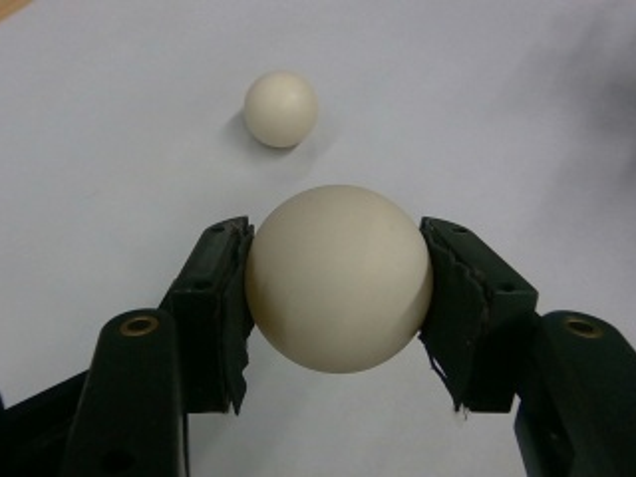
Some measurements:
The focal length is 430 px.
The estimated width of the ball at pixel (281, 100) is 3.7 centimeters.
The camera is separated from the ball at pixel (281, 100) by 21.8 centimeters.
